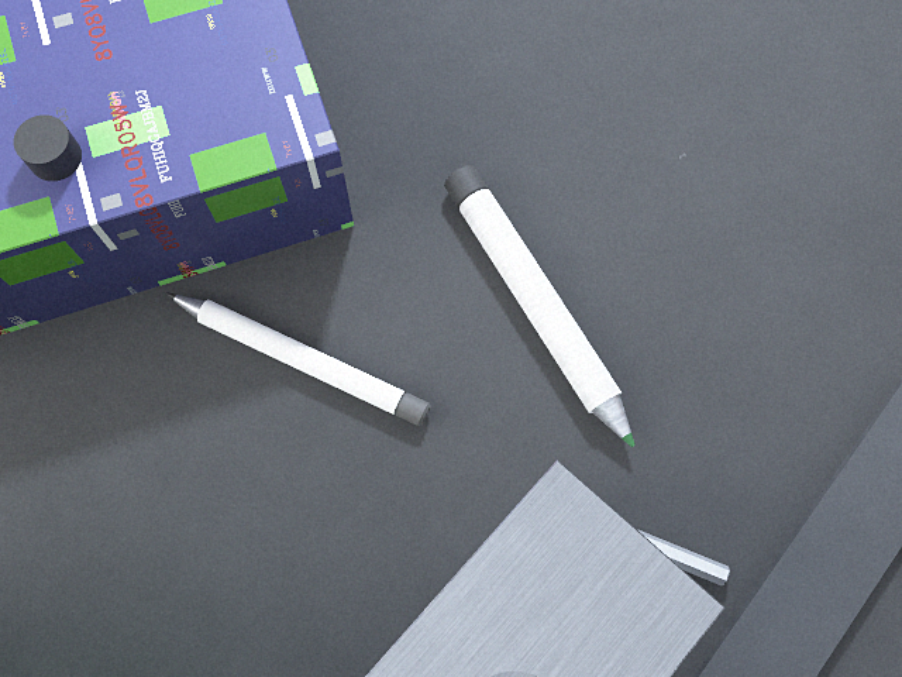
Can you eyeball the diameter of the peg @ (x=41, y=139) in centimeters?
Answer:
around 1.8 cm
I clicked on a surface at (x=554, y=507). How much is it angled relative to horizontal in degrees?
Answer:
around 0 deg
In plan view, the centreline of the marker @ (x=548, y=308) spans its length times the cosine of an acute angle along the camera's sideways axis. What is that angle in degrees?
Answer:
around 60 deg
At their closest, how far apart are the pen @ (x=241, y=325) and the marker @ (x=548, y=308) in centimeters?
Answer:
around 5.0 cm
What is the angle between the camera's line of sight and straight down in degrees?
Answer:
around 17 deg
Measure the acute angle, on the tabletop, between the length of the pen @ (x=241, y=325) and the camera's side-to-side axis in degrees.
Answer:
around 25 deg
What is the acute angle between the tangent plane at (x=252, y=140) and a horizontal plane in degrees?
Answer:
around 0 deg
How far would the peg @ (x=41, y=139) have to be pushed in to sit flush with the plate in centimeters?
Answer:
around 1.3 cm
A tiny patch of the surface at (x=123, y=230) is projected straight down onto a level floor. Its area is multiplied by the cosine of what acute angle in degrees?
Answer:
around 90 deg
